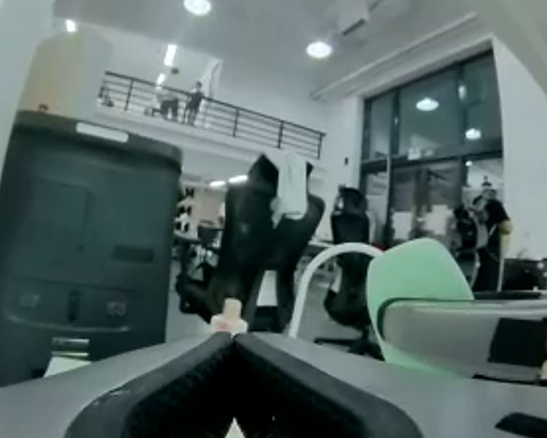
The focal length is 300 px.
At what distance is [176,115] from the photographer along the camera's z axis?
17.869ft

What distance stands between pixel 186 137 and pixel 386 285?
19.333ft

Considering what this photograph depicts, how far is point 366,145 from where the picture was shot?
686.4 centimetres

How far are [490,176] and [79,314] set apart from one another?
5.644 m

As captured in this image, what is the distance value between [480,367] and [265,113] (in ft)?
21.854

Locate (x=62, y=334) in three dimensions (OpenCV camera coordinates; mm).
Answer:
(-539, 318, 649)

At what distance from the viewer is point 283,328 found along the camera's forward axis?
4.629 feet

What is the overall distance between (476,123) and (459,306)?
5959 millimetres

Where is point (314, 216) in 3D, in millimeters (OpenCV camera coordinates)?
(194, -13, 1405)

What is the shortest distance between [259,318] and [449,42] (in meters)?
5.869

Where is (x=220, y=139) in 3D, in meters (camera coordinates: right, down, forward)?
(-1.072, -1.641, 5.907)

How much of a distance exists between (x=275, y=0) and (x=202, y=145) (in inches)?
118.86

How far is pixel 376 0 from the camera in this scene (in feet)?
13.696

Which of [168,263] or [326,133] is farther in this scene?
[326,133]

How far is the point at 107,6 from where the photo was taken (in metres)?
4.054

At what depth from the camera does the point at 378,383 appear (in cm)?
7.4

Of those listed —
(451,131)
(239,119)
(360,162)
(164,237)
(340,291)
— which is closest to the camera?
(164,237)

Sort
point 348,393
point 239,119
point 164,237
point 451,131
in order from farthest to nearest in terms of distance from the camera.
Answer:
point 239,119 → point 451,131 → point 164,237 → point 348,393

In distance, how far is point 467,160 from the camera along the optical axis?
4.856 m

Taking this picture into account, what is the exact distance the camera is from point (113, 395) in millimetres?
62

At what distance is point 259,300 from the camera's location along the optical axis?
4.341ft

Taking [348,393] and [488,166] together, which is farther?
[488,166]

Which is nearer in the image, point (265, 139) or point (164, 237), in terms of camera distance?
point (164, 237)
